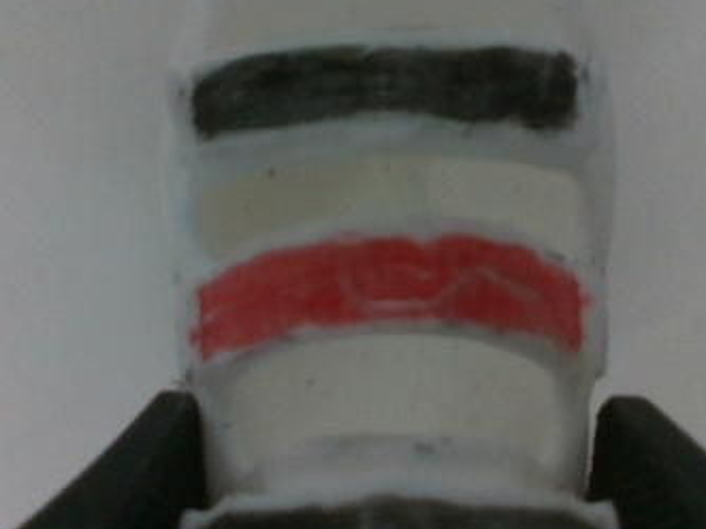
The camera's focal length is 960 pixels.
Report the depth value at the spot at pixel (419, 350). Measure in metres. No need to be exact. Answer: The camera is 0.09 m from the spot at pixel (419, 350).
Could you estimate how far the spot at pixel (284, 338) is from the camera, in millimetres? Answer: I'd estimate 92 mm.
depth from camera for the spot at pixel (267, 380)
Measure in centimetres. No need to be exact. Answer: 9 cm, roughly.
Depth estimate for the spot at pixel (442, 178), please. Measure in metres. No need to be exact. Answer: Depth: 0.10 m.
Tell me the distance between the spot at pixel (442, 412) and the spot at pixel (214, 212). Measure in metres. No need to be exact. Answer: Around 0.03 m, point to point.
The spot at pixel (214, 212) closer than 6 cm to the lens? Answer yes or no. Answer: no
